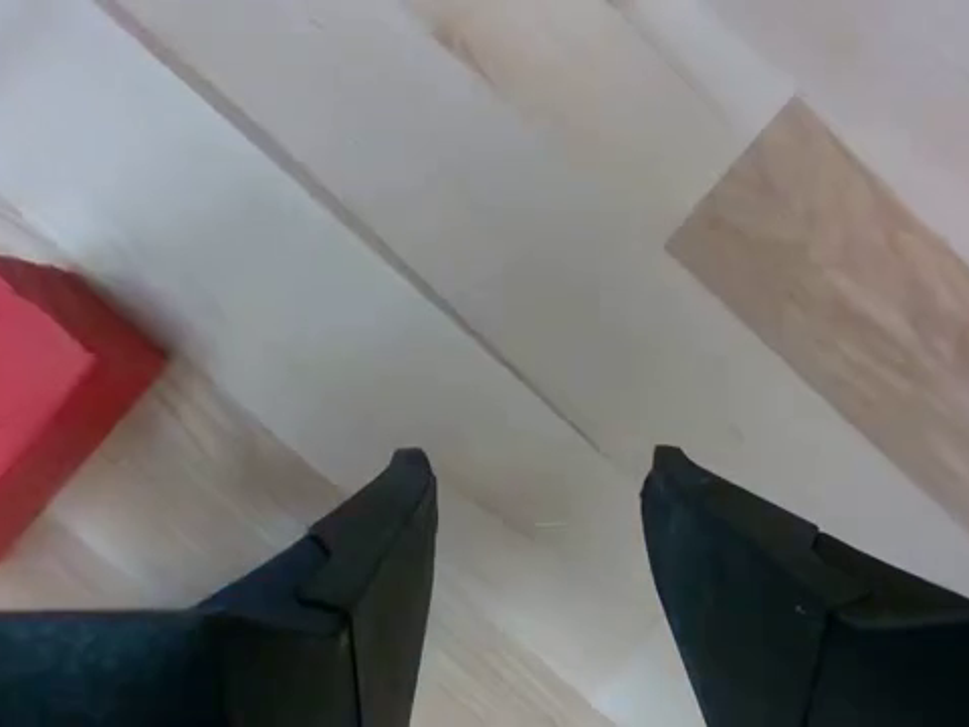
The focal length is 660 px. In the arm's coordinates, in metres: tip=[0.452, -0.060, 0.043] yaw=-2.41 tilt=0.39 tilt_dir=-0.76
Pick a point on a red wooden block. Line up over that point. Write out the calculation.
Red wooden block: at (1, 380)
Going straight down, the gripper lands at: (528, 463)
Gap right in the picture: about -0.088 m
Gap up in the picture: about 0.017 m
Picture right, in the arm's axes = (cos(yaw), sin(yaw)) = (cos(-2.41), sin(-2.41)) = (-0.744, -0.668)
Picture up, in the arm's axes = (-sin(yaw), cos(yaw)) = (0.668, -0.744)
Move = gap right * picture right + gap up * picture up = -0.088 * (-0.744, -0.668) + 0.017 * (0.668, -0.744) = (0.077, 0.046) m
Target = tip + move = (0.452, -0.060) + (0.077, 0.046) = (0.529, -0.014) m
Distance to move = sqrt(0.077^2 + 0.046^2) = 0.090 m
Lined up to begin with (within 0.02 m)? 0.090 >= 0.02, so no
